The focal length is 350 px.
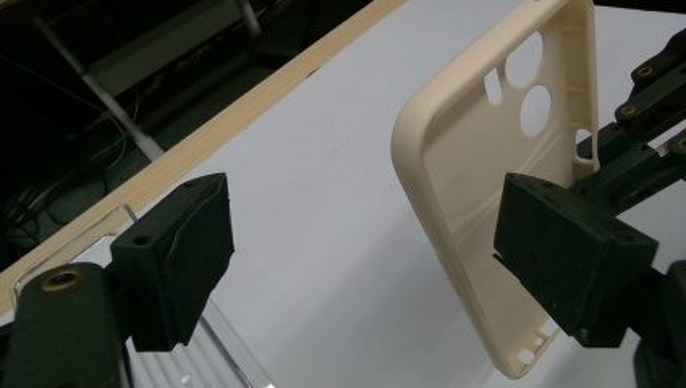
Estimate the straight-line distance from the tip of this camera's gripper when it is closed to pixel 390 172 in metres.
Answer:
0.238

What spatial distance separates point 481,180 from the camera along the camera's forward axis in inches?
4.90

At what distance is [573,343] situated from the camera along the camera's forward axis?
8.76 inches

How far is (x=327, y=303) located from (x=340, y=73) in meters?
0.315

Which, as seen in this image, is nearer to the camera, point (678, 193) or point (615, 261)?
point (615, 261)

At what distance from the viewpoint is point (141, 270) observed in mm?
67

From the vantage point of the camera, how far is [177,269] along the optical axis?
7.1 centimetres

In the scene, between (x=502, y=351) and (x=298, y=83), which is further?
(x=298, y=83)

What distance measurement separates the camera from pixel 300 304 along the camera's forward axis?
0.925ft

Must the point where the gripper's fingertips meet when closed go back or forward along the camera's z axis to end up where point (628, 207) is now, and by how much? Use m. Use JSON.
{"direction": "forward", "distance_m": 0.034}

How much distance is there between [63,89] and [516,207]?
6.234ft

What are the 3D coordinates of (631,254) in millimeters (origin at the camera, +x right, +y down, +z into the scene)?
(53, 11, 64)

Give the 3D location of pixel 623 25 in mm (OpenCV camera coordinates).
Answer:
(323, -195, 400)

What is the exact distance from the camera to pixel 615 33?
39.6cm

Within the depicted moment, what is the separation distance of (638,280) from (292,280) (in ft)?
0.843

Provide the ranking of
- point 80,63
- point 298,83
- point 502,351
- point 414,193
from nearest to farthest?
point 414,193, point 502,351, point 298,83, point 80,63

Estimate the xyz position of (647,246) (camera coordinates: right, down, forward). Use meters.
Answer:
(0.056, 0.010, 0.064)

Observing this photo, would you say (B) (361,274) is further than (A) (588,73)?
Yes

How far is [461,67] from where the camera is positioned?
9.6 cm

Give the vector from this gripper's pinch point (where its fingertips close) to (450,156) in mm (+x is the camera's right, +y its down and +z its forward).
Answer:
(25, -14, 1)

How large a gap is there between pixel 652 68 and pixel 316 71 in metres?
0.389

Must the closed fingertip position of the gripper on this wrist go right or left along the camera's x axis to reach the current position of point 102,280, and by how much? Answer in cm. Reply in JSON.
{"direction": "left", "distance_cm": 5.4}

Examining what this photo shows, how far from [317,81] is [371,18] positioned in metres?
0.203

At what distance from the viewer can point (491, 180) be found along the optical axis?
12.7 centimetres

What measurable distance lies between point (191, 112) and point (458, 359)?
5.799 ft

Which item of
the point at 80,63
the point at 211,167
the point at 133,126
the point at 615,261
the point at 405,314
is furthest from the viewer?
the point at 133,126

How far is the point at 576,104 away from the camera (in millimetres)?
133
